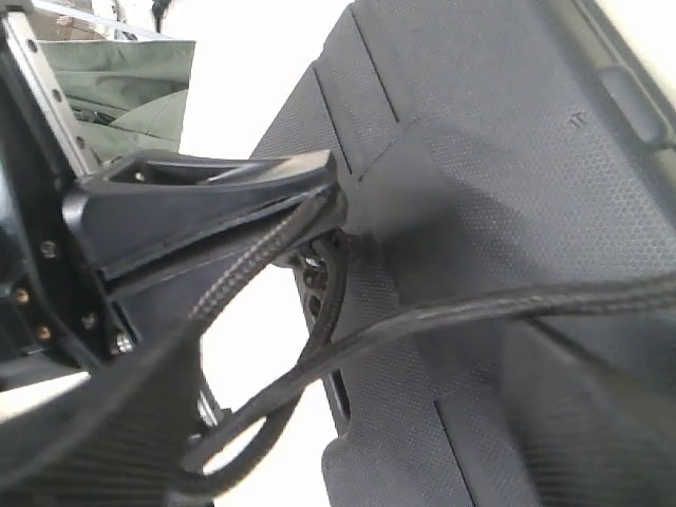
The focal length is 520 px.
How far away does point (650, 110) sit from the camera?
15.2 cm

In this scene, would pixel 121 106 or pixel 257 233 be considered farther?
pixel 121 106

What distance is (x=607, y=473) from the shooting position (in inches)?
3.06

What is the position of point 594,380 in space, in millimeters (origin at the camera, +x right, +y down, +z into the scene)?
(42, 24, 86)

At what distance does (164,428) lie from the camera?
3.85 inches

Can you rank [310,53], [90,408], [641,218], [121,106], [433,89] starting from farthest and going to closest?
[121,106] → [310,53] → [433,89] → [641,218] → [90,408]

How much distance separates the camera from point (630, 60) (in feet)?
0.559

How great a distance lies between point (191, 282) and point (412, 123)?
0.113m

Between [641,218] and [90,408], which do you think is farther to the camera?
[641,218]

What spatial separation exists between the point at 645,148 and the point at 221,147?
444 mm

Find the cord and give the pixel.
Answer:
(475, 313)

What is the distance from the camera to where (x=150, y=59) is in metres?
0.913

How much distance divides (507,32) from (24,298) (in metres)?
0.183

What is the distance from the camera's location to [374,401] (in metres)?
0.238

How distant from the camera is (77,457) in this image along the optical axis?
67 millimetres

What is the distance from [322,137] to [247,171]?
112 millimetres

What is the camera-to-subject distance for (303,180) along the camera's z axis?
15.8cm

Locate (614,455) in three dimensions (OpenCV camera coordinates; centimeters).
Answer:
(4.0, 3.2, 7.6)
